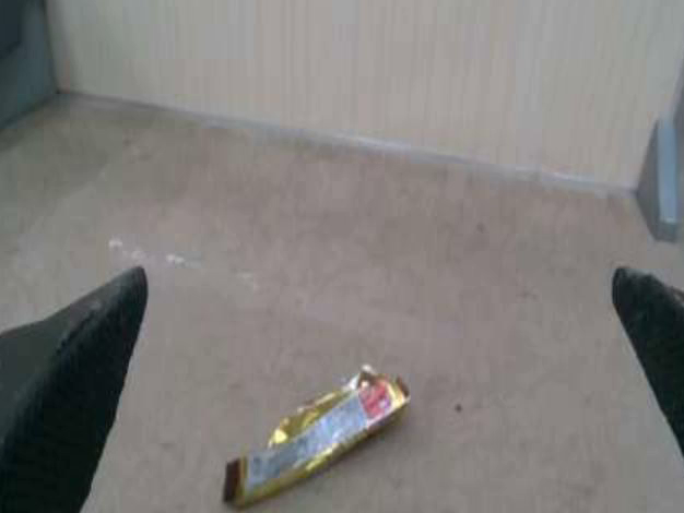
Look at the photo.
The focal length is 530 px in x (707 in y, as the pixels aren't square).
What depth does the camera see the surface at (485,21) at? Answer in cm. 94.7 cm.
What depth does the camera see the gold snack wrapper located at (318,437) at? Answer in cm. 49.2 cm.
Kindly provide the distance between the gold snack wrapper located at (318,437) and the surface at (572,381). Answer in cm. 30.9 cm.
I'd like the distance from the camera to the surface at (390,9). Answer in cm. 98.0 cm.
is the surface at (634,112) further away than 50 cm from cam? Yes.
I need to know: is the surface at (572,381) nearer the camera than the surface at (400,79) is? Yes.
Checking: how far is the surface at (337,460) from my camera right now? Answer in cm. 51.0 cm.
